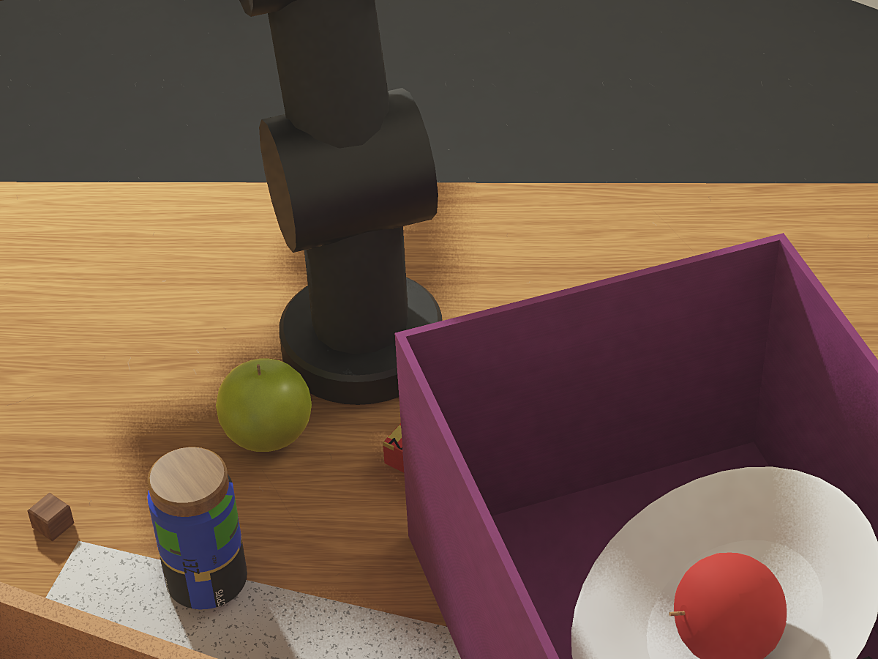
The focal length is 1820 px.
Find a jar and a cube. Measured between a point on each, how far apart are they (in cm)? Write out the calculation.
Jar: at (197, 528), depth: about 130.4 cm
Cube: at (50, 516), depth: about 141.7 cm
Offset in the image plane: about 12.9 cm
Depth offset = 141.7 - 130.4 = 11.3 cm
Straight-line distance = sqrt(offset in the image plane^2 + depth offset^2) = sqrt(12.9^2 + 11.3^2) = 17.1 cm
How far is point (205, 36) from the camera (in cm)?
333.5
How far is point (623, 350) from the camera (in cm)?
135.1
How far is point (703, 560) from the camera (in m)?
1.140
